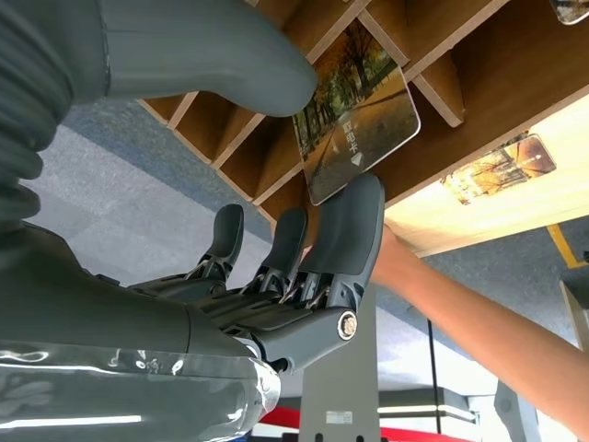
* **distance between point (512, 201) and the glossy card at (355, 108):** 29.4 centimetres
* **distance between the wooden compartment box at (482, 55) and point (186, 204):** 173.4 centimetres
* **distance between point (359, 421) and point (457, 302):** 70.7 centimetres
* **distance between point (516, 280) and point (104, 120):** 222.9 centimetres
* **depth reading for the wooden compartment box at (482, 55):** 13.7 centimetres
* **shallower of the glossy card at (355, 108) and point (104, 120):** the glossy card at (355, 108)
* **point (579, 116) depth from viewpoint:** 27.2 centimetres
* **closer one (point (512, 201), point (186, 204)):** point (512, 201)
